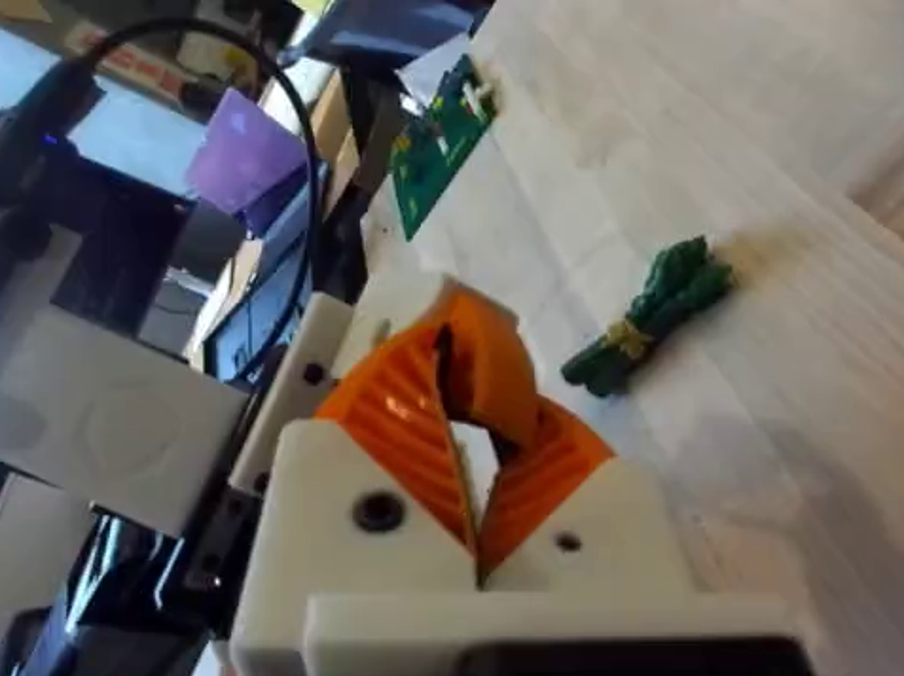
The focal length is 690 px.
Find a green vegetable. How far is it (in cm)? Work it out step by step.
Pixel: (649, 311)
Edges: (574, 385), (713, 254)
Apparent span = √((713 − 574)² + (385 − 254)²) = 191 px
Real span ≈ 9.8 cm
Distance from the camera = focal length × real span / apparent span = 690 × 9.8 / 191 = 35.4 cm
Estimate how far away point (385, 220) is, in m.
0.790
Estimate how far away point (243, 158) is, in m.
1.539
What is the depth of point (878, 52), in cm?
31.4
